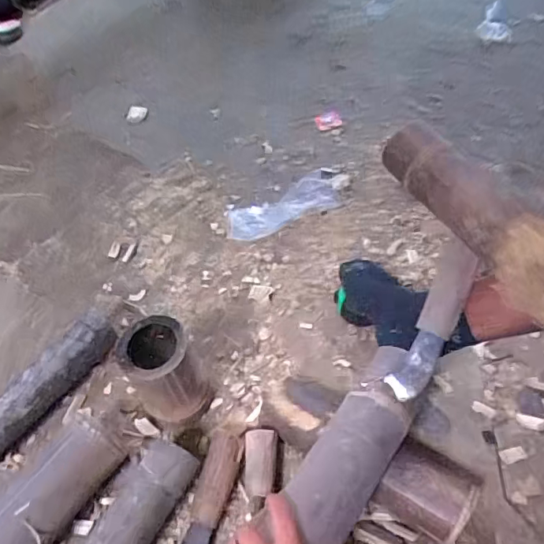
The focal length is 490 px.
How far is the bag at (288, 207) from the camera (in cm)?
95.3
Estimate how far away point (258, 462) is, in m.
0.631
